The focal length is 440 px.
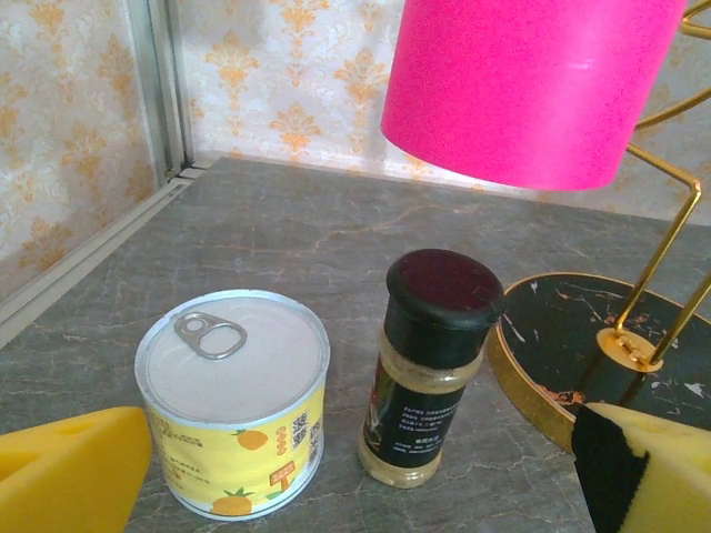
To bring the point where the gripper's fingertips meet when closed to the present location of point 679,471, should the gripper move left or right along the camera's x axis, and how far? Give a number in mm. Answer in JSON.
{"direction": "right", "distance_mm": 47}

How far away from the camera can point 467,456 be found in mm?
212

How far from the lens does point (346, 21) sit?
16.85 inches

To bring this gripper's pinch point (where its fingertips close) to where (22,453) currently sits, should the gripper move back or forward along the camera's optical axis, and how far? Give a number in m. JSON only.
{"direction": "back", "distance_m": 0.022}

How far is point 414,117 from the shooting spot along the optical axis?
0.453 feet

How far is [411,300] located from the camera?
0.467 feet

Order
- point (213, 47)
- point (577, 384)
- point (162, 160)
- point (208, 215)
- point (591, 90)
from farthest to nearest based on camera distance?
point (162, 160), point (213, 47), point (208, 215), point (577, 384), point (591, 90)

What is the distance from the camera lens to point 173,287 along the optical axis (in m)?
0.301

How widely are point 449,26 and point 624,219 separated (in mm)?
420

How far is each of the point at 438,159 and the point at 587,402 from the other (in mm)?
161

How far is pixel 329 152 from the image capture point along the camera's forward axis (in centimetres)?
50.2

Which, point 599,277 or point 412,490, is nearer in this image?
point 412,490

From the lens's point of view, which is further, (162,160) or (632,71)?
(162,160)

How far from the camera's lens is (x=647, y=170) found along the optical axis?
0.450 metres

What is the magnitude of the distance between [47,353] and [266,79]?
0.348 metres

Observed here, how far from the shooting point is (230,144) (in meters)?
0.519

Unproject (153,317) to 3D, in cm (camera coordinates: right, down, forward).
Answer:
(-12.4, 3.1, 27.5)

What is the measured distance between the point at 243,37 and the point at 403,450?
43.7cm

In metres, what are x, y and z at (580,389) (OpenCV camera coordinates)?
(0.120, 0.064, 0.226)

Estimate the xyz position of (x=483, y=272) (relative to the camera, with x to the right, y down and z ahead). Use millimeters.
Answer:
(48, 2, 157)

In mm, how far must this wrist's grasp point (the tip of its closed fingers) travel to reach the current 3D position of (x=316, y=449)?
108

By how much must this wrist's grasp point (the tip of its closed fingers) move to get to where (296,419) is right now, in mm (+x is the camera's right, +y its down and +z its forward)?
(-21, 21, 66)

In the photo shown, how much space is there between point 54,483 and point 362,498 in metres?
0.149

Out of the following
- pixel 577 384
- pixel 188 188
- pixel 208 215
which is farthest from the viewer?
pixel 188 188

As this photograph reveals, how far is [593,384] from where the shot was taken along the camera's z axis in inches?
9.06

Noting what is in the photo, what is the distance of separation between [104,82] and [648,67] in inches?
17.38

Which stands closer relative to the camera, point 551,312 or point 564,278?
point 551,312
